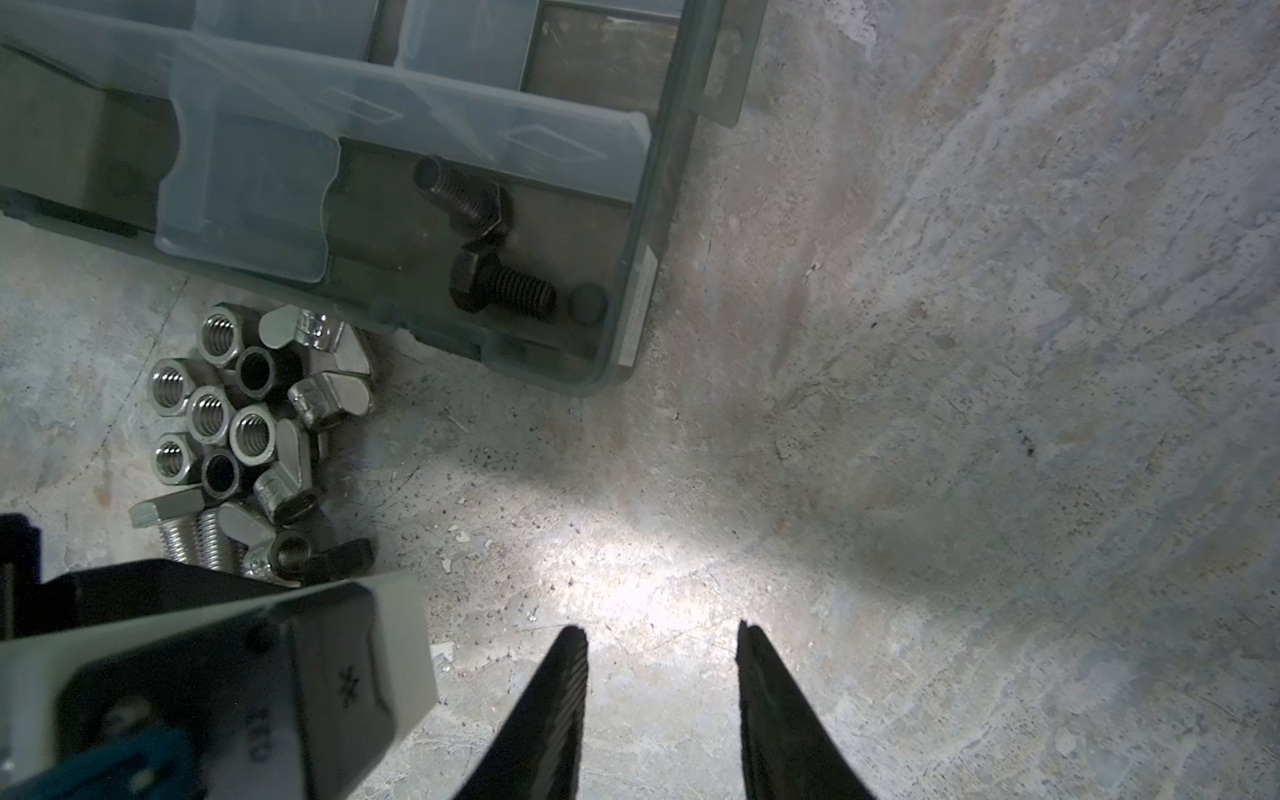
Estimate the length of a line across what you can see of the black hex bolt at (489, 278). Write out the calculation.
Physical span ~ 3.4 cm
Opposite edges: (451, 275), (551, 285)
Apparent span = sqrt((551 - 451)**2 + (285 - 275)**2) = 100 px
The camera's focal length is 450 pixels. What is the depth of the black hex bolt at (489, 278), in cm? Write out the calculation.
Depth = focal length * physical span / apparent span = 450 * 3.4 / 100 = 15.3 cm
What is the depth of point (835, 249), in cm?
15.7
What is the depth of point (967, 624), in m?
0.148
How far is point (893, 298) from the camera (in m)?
0.154
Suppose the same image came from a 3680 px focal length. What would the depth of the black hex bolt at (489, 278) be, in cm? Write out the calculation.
Depth = focal length * physical span / apparent span = 3680 * 3.4 / 100 = 125.1 cm
